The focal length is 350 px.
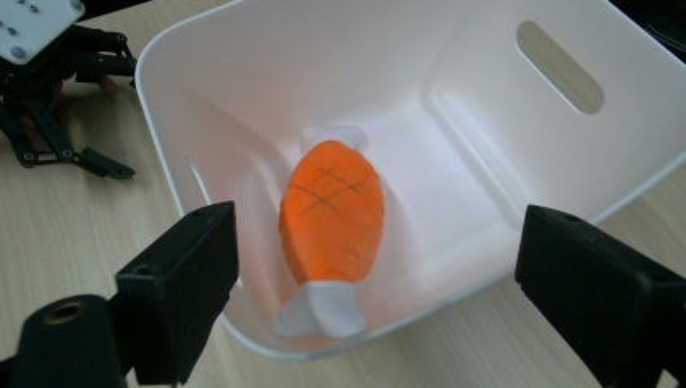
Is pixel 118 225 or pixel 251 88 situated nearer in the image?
pixel 251 88

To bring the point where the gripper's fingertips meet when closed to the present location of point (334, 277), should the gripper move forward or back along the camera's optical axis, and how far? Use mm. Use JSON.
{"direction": "forward", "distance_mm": 93}

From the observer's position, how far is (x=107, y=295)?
27.0 centimetres

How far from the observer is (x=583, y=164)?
9.82 inches

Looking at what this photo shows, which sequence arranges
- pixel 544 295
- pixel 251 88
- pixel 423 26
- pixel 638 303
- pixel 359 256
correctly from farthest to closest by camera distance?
pixel 423 26
pixel 251 88
pixel 359 256
pixel 544 295
pixel 638 303

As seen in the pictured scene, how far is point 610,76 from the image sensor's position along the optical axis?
8.48 inches

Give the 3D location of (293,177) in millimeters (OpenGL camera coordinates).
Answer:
(-36, 12, -259)

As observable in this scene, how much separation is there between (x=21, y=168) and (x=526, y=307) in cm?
44.6

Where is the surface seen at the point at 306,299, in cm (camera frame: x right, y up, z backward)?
(-2.0, -6.0, -19.8)

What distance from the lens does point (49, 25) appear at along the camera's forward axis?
0.228 meters

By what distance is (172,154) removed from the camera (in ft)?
0.545

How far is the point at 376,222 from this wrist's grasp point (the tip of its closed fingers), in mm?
117

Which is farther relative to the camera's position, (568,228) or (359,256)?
(359,256)

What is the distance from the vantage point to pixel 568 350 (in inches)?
10.38

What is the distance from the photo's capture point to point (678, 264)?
294mm

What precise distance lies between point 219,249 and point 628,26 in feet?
0.811

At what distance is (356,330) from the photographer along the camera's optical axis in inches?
7.48

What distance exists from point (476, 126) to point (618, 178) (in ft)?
0.424

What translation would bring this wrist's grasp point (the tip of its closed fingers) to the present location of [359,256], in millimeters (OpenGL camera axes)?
(2, -32, -102)

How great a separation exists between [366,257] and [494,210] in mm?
144

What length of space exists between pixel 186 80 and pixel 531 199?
0.279 m

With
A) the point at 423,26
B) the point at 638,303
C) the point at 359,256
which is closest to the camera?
the point at 638,303

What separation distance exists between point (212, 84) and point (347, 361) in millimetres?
213

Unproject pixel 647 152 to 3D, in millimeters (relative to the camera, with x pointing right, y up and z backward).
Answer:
(180, 24, -206)

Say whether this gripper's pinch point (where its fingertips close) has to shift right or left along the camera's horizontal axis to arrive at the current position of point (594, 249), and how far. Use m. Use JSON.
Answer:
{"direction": "right", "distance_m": 0.043}

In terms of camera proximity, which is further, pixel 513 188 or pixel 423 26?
pixel 513 188

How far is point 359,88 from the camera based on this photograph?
0.309 m
